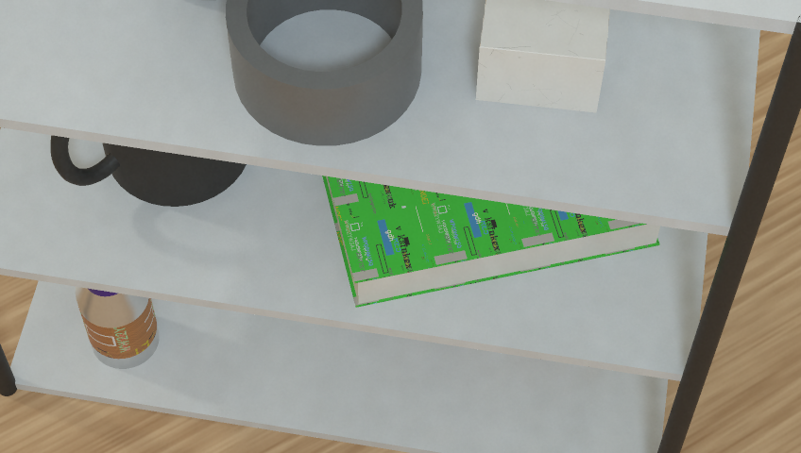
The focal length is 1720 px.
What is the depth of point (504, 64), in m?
0.844
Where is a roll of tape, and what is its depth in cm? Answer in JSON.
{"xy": [325, 94], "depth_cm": 82.1}
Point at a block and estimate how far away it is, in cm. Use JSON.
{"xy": [542, 54], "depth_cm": 83.3}
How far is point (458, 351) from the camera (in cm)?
115.6
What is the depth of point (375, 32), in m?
0.895
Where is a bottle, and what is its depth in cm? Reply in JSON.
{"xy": [118, 327], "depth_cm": 109.9}
